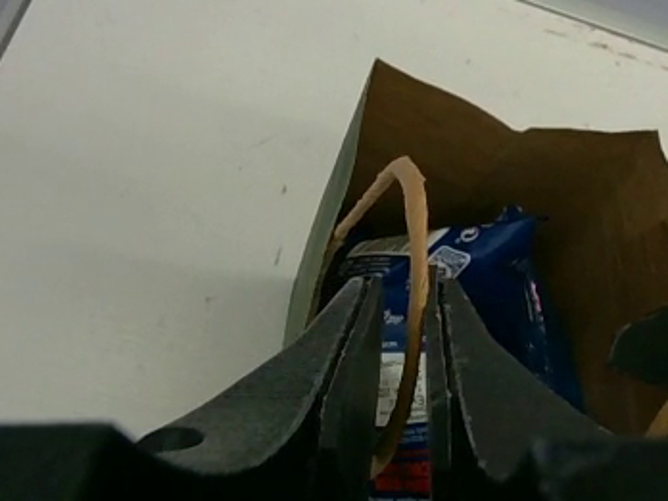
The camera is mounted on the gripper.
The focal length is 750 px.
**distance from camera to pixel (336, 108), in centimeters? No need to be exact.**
about 55 cm

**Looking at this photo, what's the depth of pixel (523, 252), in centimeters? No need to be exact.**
about 26 cm

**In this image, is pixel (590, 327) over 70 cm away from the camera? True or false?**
false

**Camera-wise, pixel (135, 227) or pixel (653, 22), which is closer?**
pixel (135, 227)

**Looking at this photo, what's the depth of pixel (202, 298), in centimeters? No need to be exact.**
about 49 cm

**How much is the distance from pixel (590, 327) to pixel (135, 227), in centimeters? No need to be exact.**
about 31 cm

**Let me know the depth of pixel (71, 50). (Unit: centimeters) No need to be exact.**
about 53 cm

